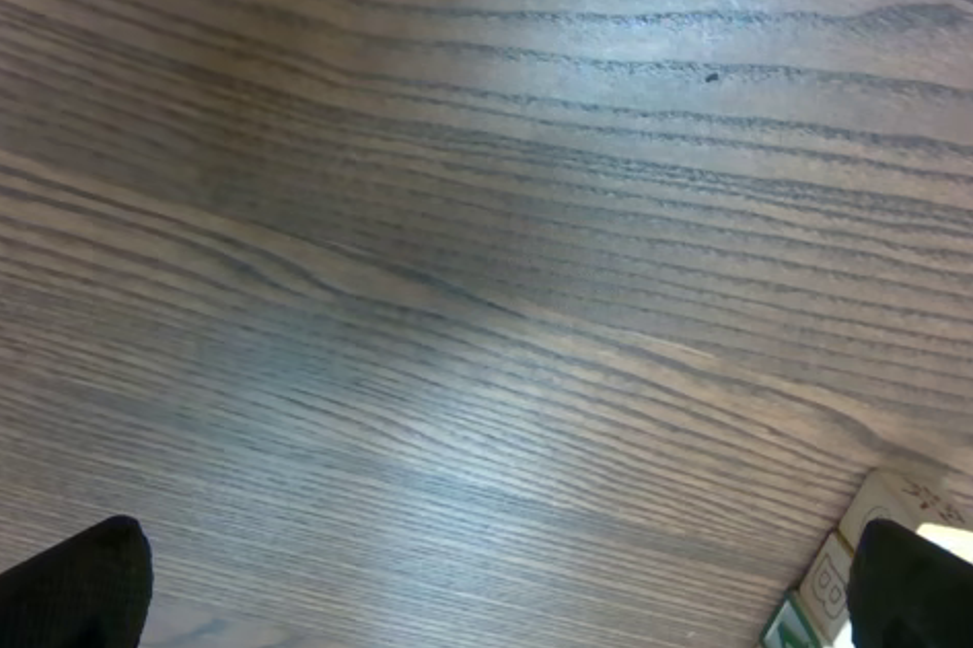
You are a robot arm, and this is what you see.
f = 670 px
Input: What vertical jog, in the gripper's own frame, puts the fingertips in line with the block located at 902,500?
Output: down by 8.5 cm
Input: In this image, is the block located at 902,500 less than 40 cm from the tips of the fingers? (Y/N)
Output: Y
